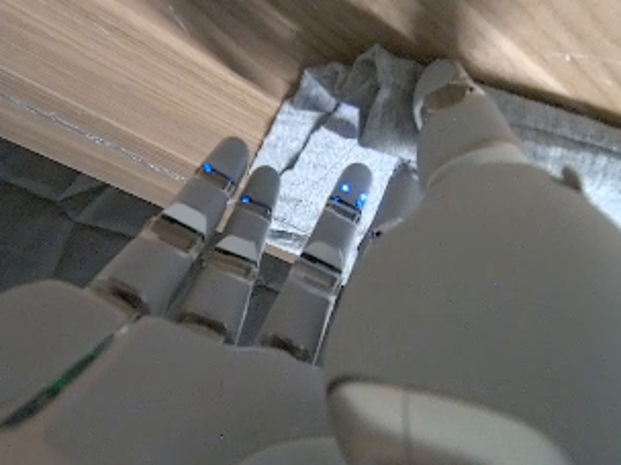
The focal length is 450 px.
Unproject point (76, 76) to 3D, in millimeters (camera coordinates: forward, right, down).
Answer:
(216, -111, -68)

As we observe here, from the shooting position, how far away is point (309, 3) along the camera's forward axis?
0.120 meters

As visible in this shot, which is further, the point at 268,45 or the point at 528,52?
the point at 268,45

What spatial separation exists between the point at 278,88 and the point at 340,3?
0.047m

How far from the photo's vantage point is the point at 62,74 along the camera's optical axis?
8.63 inches

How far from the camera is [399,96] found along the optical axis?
122 millimetres

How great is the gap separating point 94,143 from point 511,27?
28.0 centimetres

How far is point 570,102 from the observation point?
0.121 metres

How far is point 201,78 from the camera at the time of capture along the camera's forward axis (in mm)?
176

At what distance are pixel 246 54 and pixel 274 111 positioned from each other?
2.6cm

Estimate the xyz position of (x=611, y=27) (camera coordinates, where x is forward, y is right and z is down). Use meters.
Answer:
(0.096, 0.064, -0.040)

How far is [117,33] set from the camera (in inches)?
6.63

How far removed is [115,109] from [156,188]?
5.56 inches

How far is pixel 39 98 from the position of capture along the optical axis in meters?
0.265

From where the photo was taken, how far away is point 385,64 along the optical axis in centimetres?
12.3

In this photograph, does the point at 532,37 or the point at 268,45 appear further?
the point at 268,45
